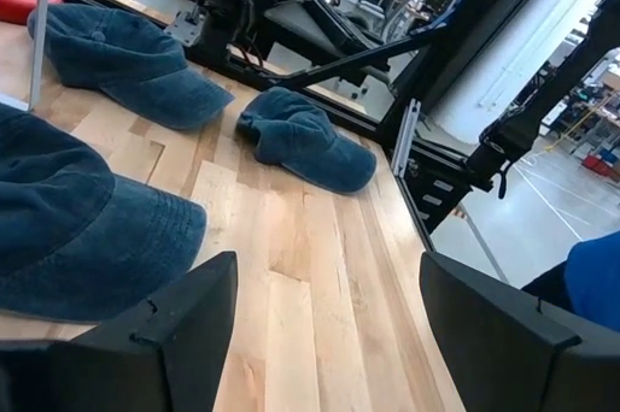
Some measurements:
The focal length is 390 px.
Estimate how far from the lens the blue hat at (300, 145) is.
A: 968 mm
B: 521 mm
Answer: B: 521 mm
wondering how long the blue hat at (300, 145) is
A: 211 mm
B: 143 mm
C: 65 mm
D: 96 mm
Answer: A: 211 mm
